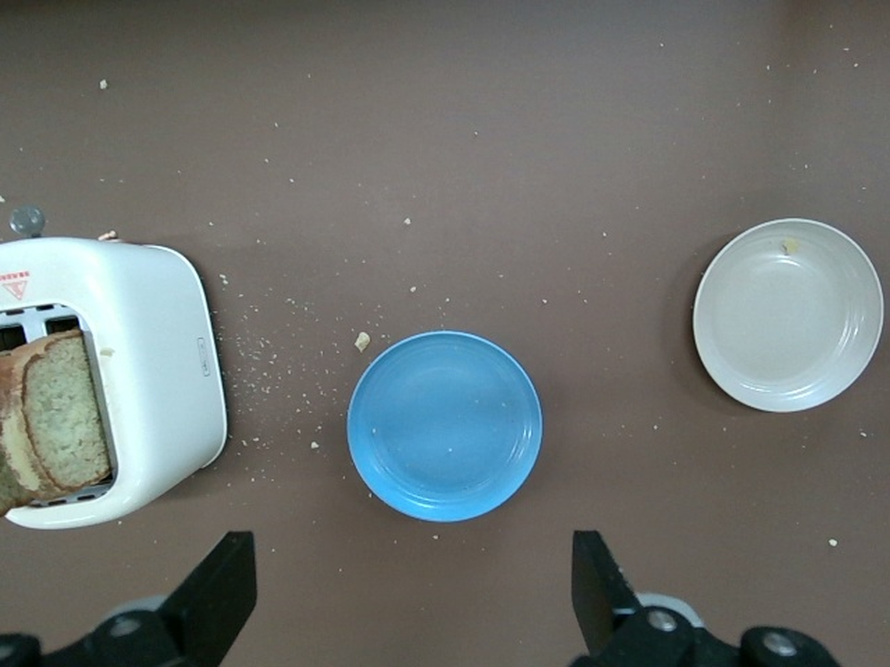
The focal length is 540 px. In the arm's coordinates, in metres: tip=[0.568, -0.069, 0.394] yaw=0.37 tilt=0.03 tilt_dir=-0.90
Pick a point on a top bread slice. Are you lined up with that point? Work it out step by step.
Top bread slice: at (53, 448)
Going straight down, the gripper lands at: (437, 357)
Offset right in the picture: about -0.251 m
Offset up in the picture: about -0.026 m
Picture right, in the arm's axes = (cos(yaw), sin(yaw)) = (cos(0.37), sin(0.37)) = (0.932, 0.362)
Picture up, in the arm's axes = (-sin(yaw), cos(yaw)) = (-0.362, 0.932)
Move = offset right * picture right + offset up * picture up = -0.251 * (0.932, 0.362) + (-0.026) * (-0.362, 0.932) = (-0.225, -0.115) m
New position = tip + move = (0.568, -0.069) + (-0.225, -0.115) = (0.343, -0.184) m
Length of the move = sqrt((-0.225)^2 + (-0.115)^2) = 0.253 m
Lined up (within 0.02 m)? 0.253 >= 0.02, so no
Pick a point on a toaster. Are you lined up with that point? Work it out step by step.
Toaster: at (134, 299)
Going straight down, the gripper lands at: (437, 357)
Offset right in the picture: about -0.232 m
Offset up in the picture: about 0.069 m
Picture right, in the arm's axes = (cos(yaw), sin(yaw)) = (cos(0.37), sin(0.37)) = (0.932, 0.362)
Picture up, in the arm's axes = (-sin(yaw), cos(yaw)) = (-0.362, 0.932)
Move = offset right * picture right + offset up * picture up = -0.232 * (0.932, 0.362) + 0.069 * (-0.362, 0.932) = (-0.241, -0.020) m
New position = tip + move = (0.568, -0.069) + (-0.241, -0.020) = (0.327, -0.089) m
Length of the move = sqrt((-0.241)^2 + (-0.020)^2) = 0.242 m
Lined up (within 0.02 m)? 0.242 >= 0.02, so no
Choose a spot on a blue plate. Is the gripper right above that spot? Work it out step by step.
Blue plate: at (442, 424)
Going straight down, the gripper lands at: (437, 357)
Offset right in the picture: about 0.004 m
Offset up in the picture: about -0.071 m
Picture right, in the arm's axes = (cos(yaw), sin(yaw)) = (cos(0.37), sin(0.37)) = (0.932, 0.362)
Picture up, in the arm's axes = (-sin(yaw), cos(yaw)) = (-0.362, 0.932)
Move = offset right * picture right + offset up * picture up = 0.004 * (0.932, 0.362) + (-0.071) * (-0.362, 0.932) = (0.029, -0.065) m
New position = tip + move = (0.568, -0.069) + (0.029, -0.065) = (0.597, -0.134) m
Length of the move = sqrt(0.029^2 + (-0.065)^2) = 0.071 m
Lined up (within 0.02 m)? 0.071 >= 0.02, so no
